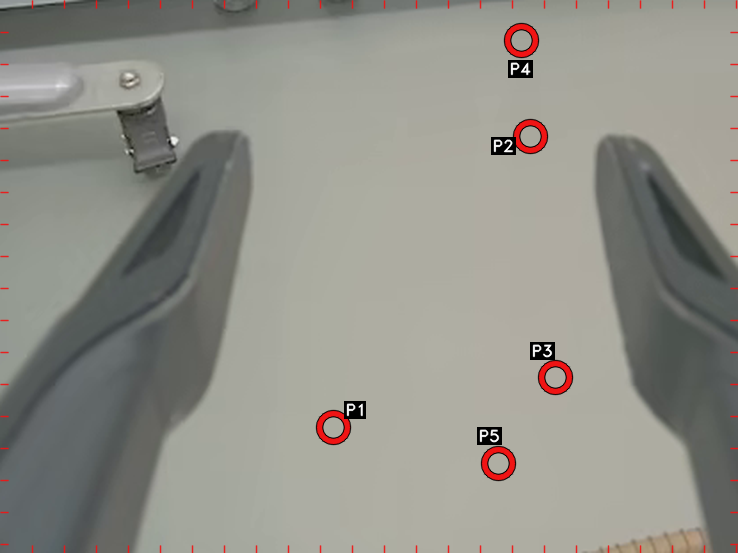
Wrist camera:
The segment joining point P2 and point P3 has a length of 22.9 cm.
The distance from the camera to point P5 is 55.7 cm.
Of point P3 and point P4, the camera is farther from point P4.
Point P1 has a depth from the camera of 57.6 cm.
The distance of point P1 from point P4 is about 42.3 cm.
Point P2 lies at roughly 71.9 cm from the camera.
